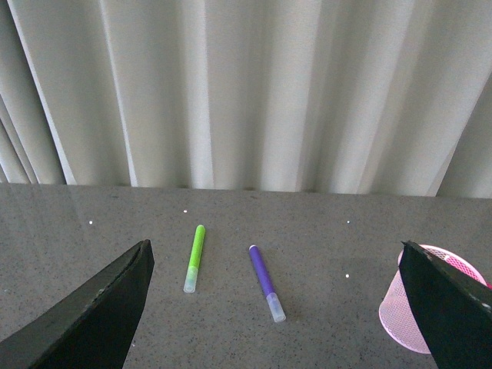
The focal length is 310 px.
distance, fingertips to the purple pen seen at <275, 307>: 13.1 inches.
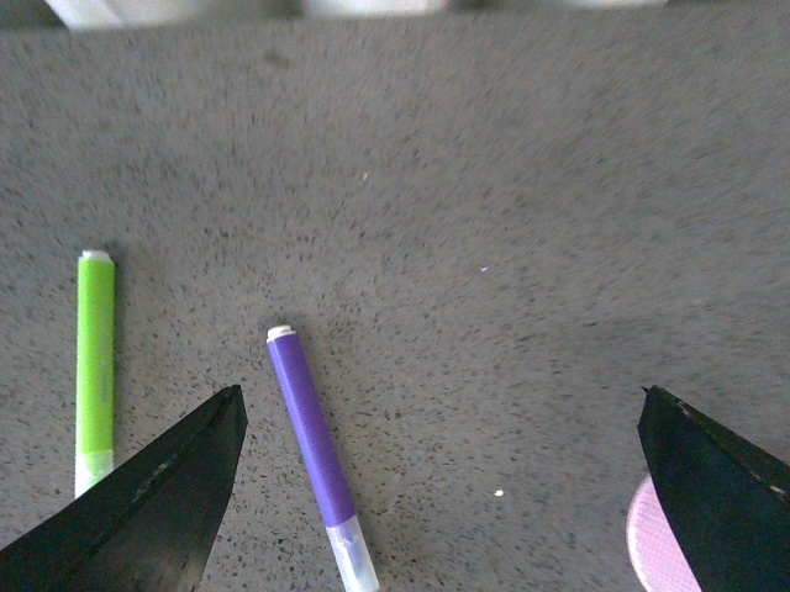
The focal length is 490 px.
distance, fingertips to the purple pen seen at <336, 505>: 6.0 inches.
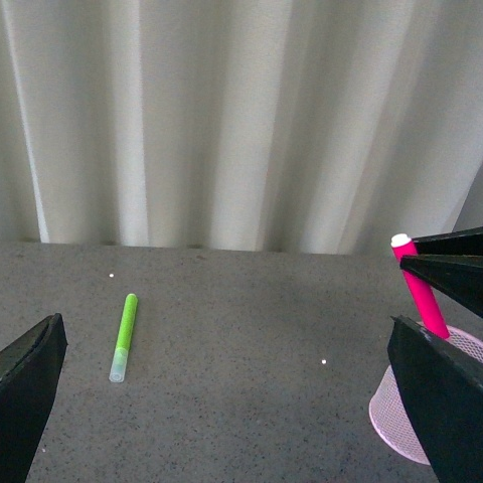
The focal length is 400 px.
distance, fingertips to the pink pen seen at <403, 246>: 7.4 inches.
